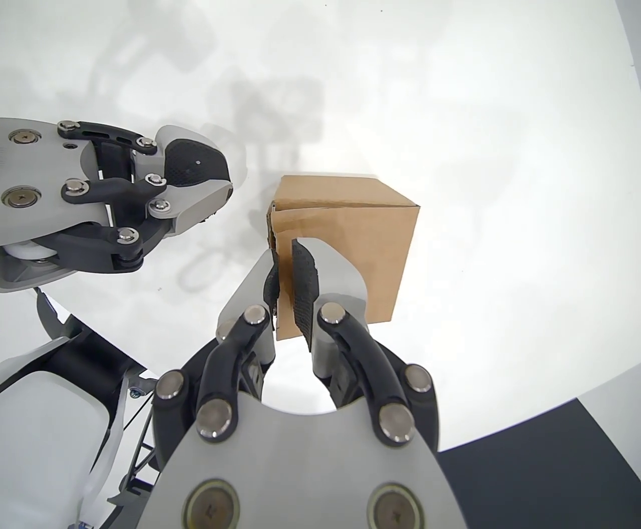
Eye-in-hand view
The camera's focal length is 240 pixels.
distant one of the carton seen at [345, 236], the surface at [288, 111]: surface at [288, 111]
the surface at [247, 54] distance from viewpoint (mm): 166
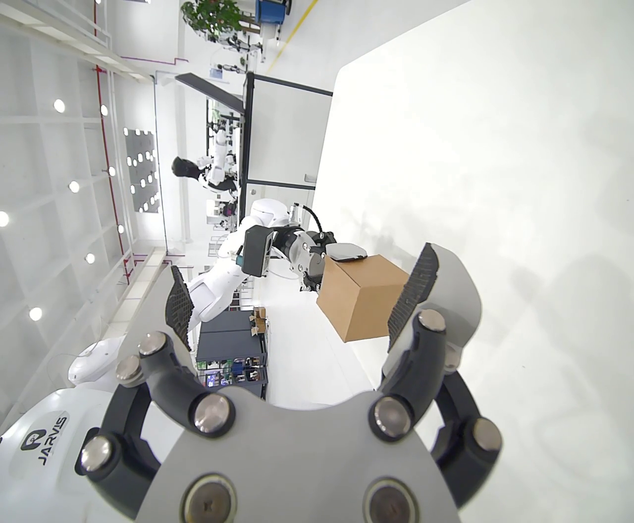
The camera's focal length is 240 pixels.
distant one of the carton seen at [357, 291], the surface at [260, 309]: surface at [260, 309]
the table seen at [496, 147] distance from viewpoint (mm): 240
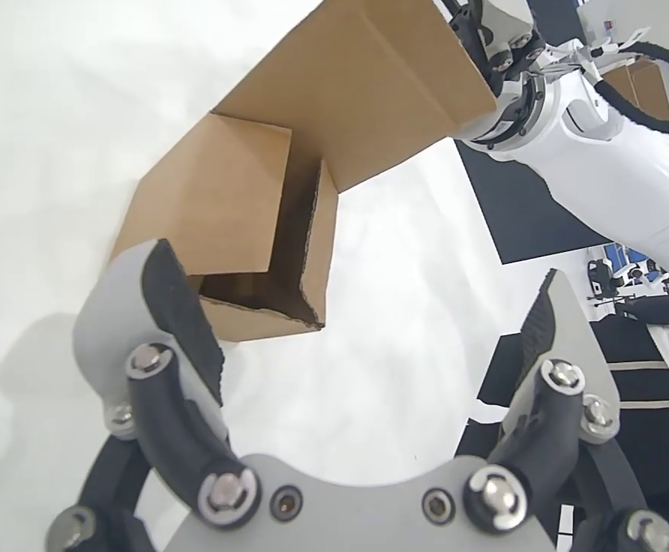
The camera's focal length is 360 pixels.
distant one of the surface at [156, 462], the surface at [367, 145]: surface at [367, 145]
the surface at [428, 290] distance from viewpoint (mm): 421
